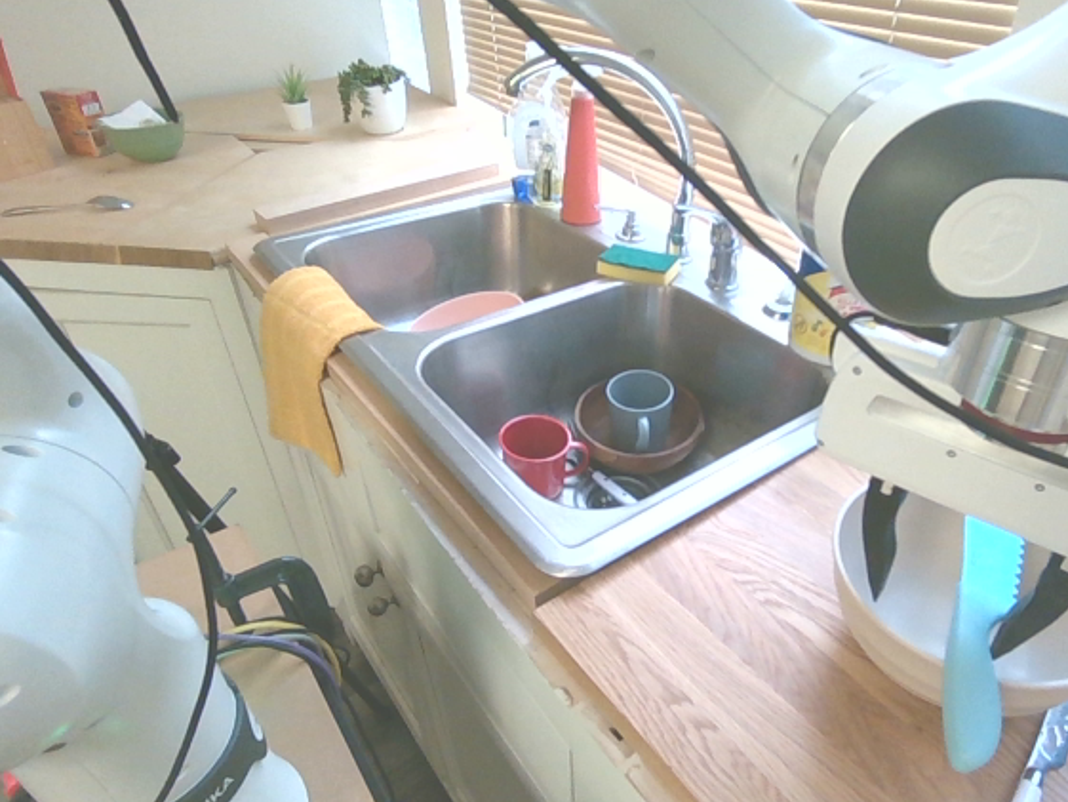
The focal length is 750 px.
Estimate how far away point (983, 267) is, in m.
0.271
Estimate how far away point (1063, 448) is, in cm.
35.6
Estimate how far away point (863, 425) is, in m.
0.423
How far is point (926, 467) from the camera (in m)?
0.409
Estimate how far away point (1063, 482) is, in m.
0.367
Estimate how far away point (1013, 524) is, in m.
0.392
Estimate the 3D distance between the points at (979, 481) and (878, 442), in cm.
5.5
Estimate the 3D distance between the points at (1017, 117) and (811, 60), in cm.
11.6
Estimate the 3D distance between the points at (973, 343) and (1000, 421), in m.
0.043
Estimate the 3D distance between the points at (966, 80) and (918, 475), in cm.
21.8
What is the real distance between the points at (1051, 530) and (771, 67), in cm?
26.6
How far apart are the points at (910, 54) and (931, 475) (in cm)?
21.3
